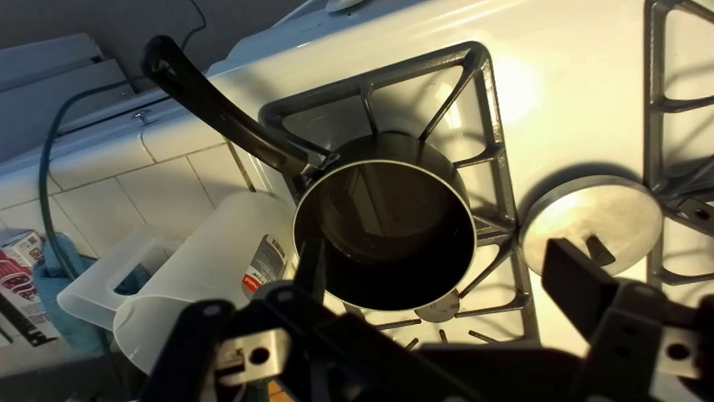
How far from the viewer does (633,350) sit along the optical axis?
8.5cm

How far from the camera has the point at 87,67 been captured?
122.3 cm

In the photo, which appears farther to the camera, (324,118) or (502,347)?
(324,118)

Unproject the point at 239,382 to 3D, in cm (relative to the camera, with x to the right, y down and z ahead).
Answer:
(-3.3, 4.9, 11.1)

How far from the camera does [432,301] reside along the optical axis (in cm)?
43.8

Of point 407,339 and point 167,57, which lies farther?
point 407,339

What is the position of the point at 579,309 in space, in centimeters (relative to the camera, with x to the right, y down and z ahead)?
(7.2, 3.5, 13.5)

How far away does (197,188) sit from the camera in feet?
1.72

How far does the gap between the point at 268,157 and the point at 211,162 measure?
18.5 centimetres

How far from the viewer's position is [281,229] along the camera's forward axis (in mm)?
480

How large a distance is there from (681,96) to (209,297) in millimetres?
503

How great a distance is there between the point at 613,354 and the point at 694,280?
0.57 m

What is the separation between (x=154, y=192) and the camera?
1.756 ft

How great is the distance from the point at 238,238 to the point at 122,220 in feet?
0.78

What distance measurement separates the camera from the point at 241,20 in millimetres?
1293

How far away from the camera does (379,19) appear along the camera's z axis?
41.1 centimetres

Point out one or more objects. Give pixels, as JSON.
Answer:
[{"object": "clear plastic pitcher", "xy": [223, 251]}]

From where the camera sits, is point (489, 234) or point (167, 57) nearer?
point (167, 57)
